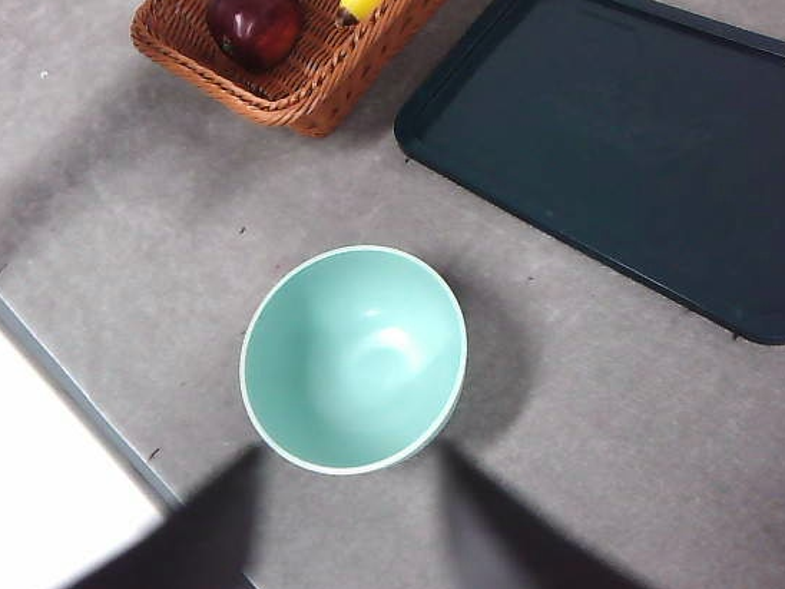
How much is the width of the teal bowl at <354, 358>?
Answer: 124 millimetres
